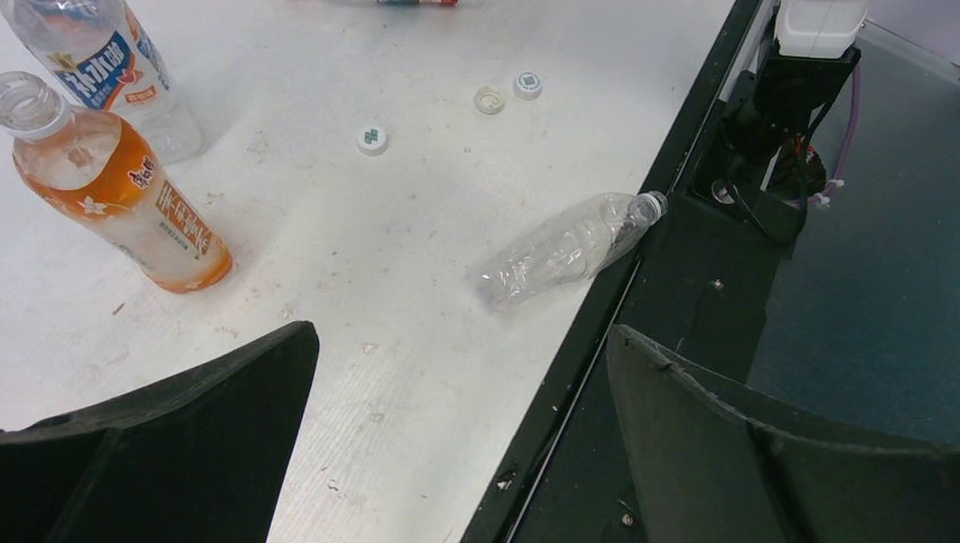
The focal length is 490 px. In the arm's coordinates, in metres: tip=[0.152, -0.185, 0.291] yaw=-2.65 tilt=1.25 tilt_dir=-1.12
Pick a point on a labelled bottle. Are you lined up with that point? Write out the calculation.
Labelled bottle: at (85, 161)
Going straight down, the gripper lands at: (427, 416)
Error right in the image: about -0.195 m
Error up in the image: about 0.112 m
Image right, in the arm's axes = (cos(yaw), sin(yaw)) = (cos(-2.65), sin(-2.65)) = (-0.882, -0.472)
Image up, in the arm's axes = (-sin(yaw), cos(yaw)) = (0.472, -0.882)
Move = error right * image right + error up * image up = -0.195 * (-0.882, -0.472) + 0.112 * (0.472, -0.882) = (0.225, -0.007) m
New position = tip + move = (0.152, -0.185) + (0.225, -0.007) = (0.377, -0.192) m
Length of the move = sqrt(0.225^2 + (-0.007)^2) = 0.225 m
Lined up (within 0.02 m)? 0.225 >= 0.02, so no
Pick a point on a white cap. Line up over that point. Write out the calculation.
White cap: at (371, 138)
Going straight down, the gripper lands at: (427, 416)
Error right in the image: about -0.068 m
Error up in the image: about 0.265 m
Image right, in the arm's axes = (cos(yaw), sin(yaw)) = (cos(-2.65), sin(-2.65)) = (-0.882, -0.472)
Image up, in the arm's axes = (-sin(yaw), cos(yaw)) = (0.472, -0.882)
Move = error right * image right + error up * image up = -0.068 * (-0.882, -0.472) + 0.265 * (0.472, -0.882) = (0.185, -0.202) m
New position = tip + move = (0.152, -0.185) + (0.185, -0.202) = (0.337, -0.387) m
Length of the move = sqrt(0.185^2 + (-0.202)^2) = 0.274 m
Already lined up (within 0.02 m)? 0.274 >= 0.02, so no
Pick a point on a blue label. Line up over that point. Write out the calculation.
Blue label: at (94, 82)
Going straight down, the gripper lands at: (427, 416)
Error right in the image: about -0.256 m
Error up in the image: about 0.219 m
Image right, in the arm's axes = (cos(yaw), sin(yaw)) = (cos(-2.65), sin(-2.65)) = (-0.882, -0.472)
Image up, in the arm's axes = (-sin(yaw), cos(yaw)) = (0.472, -0.882)
Move = error right * image right + error up * image up = -0.256 * (-0.882, -0.472) + 0.219 * (0.472, -0.882) = (0.329, -0.072) m
New position = tip + move = (0.152, -0.185) + (0.329, -0.072) = (0.481, -0.257) m
Length of the move = sqrt(0.329^2 + (-0.072)^2) = 0.337 m
Already lined up (within 0.02 m)? 0.337 >= 0.02, so no
